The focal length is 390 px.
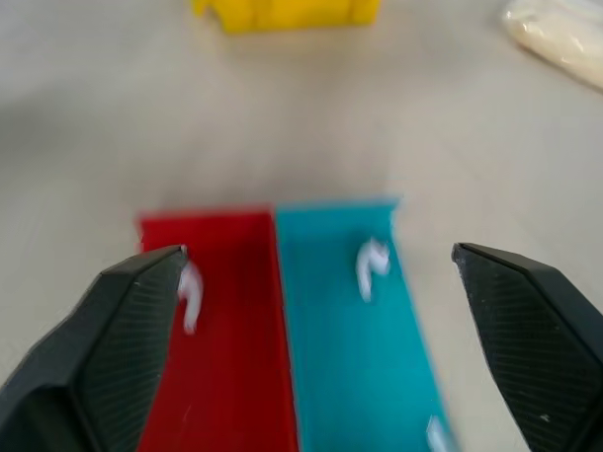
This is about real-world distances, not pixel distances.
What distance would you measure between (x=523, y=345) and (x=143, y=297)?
7.3 cm

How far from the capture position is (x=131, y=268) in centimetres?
7.7

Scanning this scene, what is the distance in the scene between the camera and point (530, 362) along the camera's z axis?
7.1cm

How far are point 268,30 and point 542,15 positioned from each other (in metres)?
0.251

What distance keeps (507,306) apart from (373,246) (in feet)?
0.418

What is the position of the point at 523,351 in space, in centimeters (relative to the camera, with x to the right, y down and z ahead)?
(4.2, 2.4, 7.3)

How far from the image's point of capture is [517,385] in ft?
0.246

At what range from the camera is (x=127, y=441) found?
0.220 feet

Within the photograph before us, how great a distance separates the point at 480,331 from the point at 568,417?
27 millimetres

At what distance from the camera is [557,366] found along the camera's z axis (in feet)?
0.213

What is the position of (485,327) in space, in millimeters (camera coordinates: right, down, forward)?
(41, 23, 87)

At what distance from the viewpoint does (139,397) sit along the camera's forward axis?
7.1 centimetres

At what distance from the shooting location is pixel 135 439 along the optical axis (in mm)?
71

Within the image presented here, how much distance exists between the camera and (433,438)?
0.152 meters

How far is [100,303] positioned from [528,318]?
77mm

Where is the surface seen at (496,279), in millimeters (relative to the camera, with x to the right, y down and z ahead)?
(42, 12, 83)

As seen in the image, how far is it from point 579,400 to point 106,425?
7.5 centimetres

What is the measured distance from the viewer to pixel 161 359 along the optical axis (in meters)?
0.082
